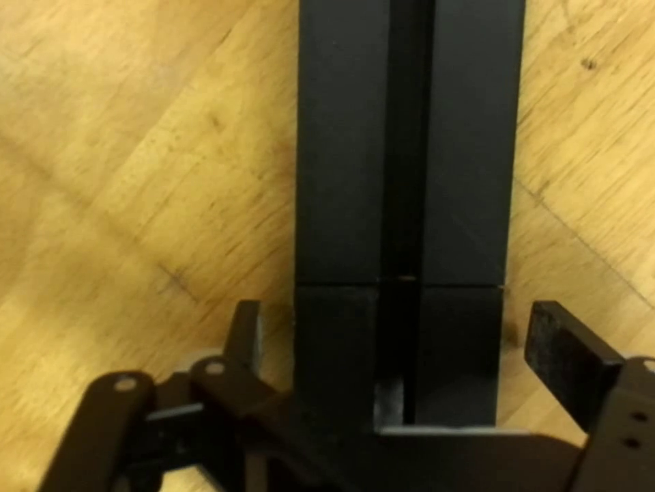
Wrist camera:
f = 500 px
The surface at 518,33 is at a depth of 0.14 m.
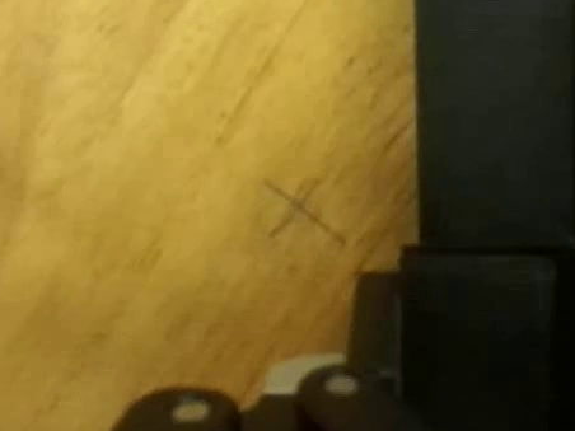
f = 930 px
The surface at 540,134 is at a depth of 0.14 m.
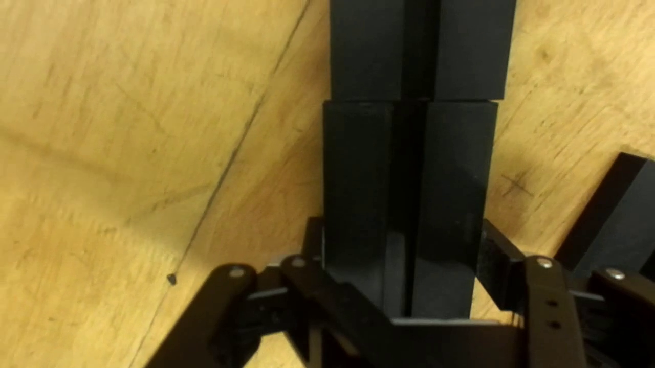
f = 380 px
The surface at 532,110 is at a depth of 0.15 m.
